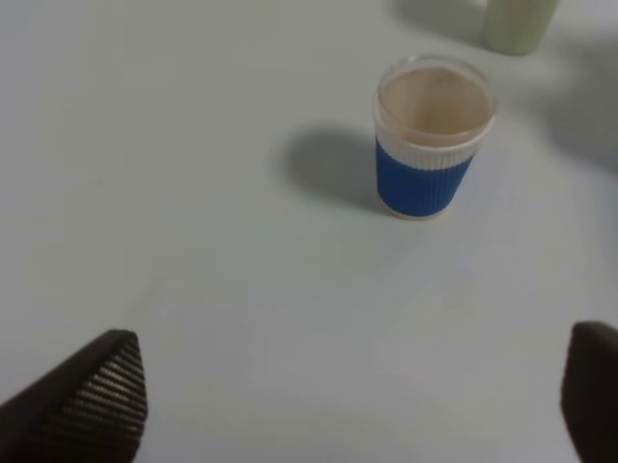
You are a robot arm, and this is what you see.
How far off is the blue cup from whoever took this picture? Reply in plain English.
21.9 centimetres, roughly.
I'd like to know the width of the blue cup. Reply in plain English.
Looks like 4.0 centimetres.
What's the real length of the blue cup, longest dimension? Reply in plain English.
I make the blue cup about 7.0 centimetres.
